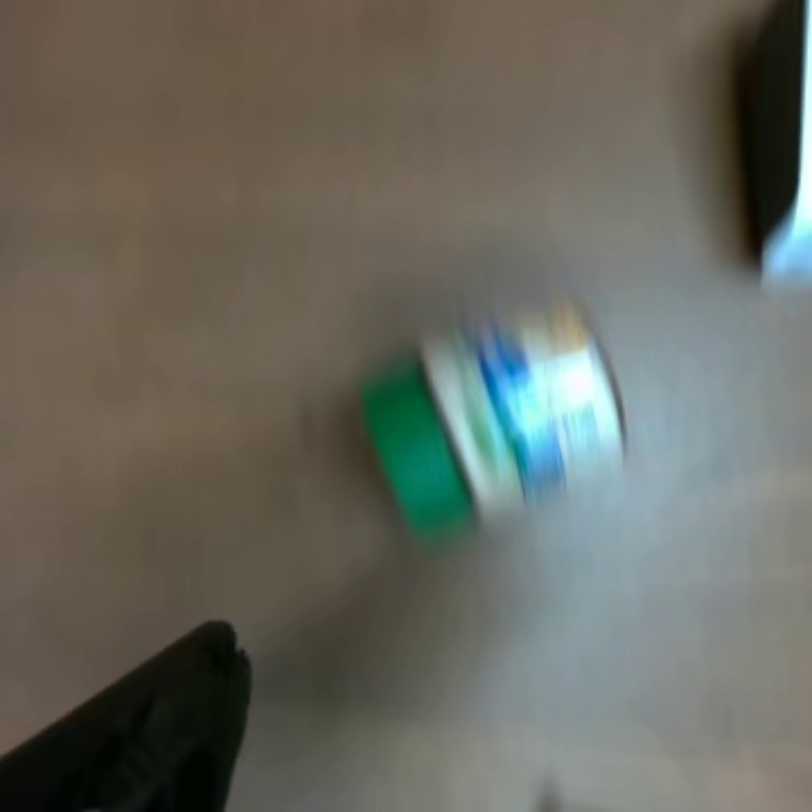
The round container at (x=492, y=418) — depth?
The camera is 251 mm from the round container at (x=492, y=418).
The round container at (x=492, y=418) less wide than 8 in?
yes
